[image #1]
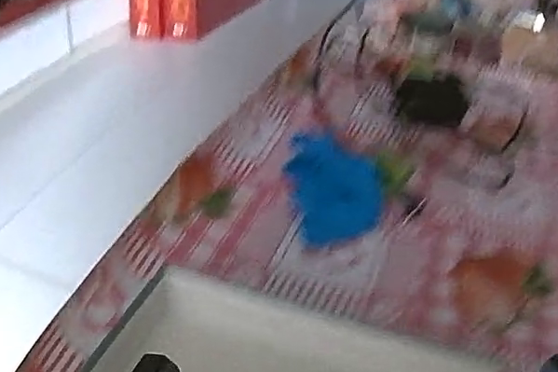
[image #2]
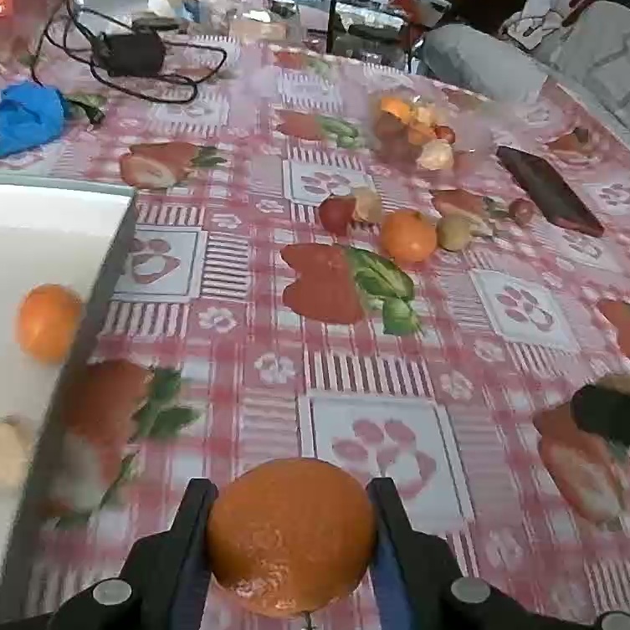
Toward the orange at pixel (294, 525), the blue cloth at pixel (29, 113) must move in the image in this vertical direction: down.
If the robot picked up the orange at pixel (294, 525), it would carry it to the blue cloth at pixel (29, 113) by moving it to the left in the frame.
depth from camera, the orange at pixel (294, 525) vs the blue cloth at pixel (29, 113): closer
